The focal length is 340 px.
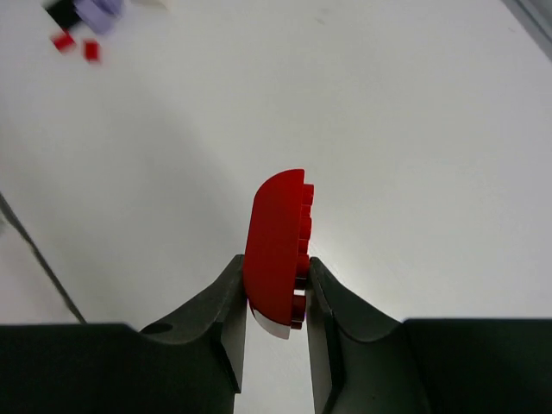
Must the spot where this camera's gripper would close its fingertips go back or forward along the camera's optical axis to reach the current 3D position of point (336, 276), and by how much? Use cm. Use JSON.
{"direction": "forward", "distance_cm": 27.2}

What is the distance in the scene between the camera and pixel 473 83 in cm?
45.3

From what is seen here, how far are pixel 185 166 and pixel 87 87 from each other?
0.165 metres

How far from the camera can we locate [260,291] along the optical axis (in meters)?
0.121

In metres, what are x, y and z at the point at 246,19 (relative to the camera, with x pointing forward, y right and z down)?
(0.449, -0.048, -0.256)

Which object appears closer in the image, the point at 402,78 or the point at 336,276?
the point at 336,276

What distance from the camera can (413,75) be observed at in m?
0.450

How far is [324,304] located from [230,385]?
0.031 metres

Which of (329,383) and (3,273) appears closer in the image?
(329,383)

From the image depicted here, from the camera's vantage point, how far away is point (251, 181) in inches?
16.85

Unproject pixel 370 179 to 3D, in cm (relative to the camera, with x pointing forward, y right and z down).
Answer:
(43.4, 11.3, -4.0)

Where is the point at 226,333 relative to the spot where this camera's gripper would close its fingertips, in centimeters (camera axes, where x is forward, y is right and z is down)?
(-7.0, -1.0, 0.7)

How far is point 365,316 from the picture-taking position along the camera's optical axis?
8.0 cm

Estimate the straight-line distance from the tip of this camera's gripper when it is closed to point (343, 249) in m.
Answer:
0.288

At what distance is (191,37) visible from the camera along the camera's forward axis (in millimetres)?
444

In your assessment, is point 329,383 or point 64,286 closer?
point 329,383

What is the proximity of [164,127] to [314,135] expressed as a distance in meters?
0.192

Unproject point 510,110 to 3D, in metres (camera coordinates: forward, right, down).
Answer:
(0.451, 0.306, -0.135)

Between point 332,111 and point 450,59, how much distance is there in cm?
18.1

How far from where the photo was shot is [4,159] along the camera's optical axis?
420 mm

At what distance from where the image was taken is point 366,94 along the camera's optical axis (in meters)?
0.445

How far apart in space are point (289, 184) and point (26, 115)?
0.453m

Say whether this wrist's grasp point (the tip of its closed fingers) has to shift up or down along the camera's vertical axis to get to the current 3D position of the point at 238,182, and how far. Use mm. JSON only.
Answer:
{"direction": "up", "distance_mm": 58}

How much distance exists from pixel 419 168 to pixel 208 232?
0.282m

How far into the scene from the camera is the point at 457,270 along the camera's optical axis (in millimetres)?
427
